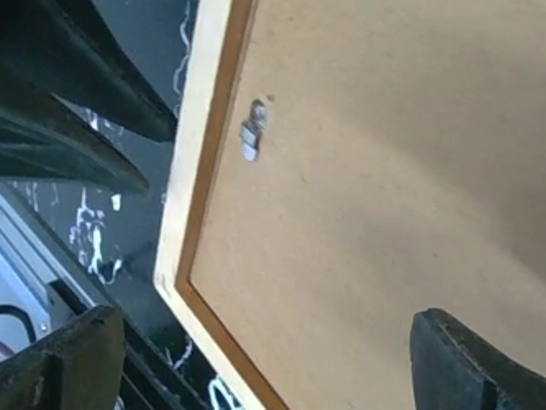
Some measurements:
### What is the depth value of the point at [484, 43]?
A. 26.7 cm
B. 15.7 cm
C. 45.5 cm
B. 15.7 cm

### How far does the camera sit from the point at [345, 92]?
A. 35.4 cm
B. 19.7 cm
B. 19.7 cm

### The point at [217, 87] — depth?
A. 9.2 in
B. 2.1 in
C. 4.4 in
A. 9.2 in

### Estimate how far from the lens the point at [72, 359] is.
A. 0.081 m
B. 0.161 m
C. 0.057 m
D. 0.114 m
D. 0.114 m

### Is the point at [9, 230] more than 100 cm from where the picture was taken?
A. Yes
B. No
B. No

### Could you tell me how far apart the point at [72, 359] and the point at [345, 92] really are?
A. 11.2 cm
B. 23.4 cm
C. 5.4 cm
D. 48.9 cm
A. 11.2 cm

